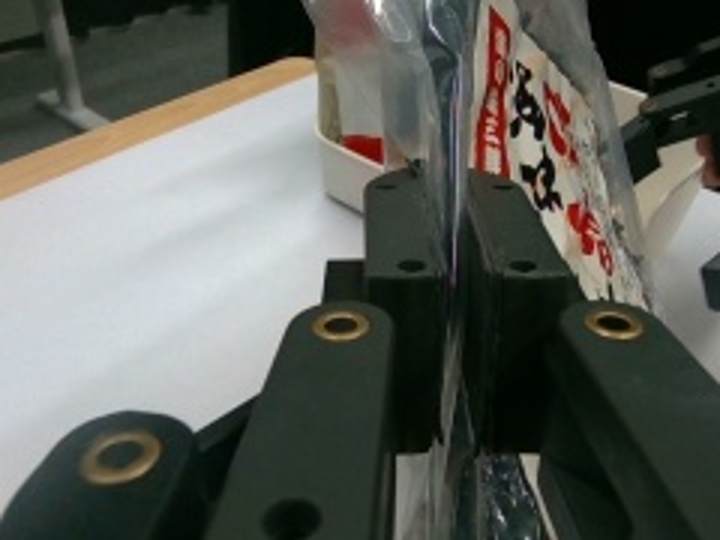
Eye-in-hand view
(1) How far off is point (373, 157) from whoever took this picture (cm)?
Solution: 41.3
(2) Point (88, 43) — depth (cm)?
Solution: 231.8
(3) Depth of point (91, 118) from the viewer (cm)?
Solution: 186.0
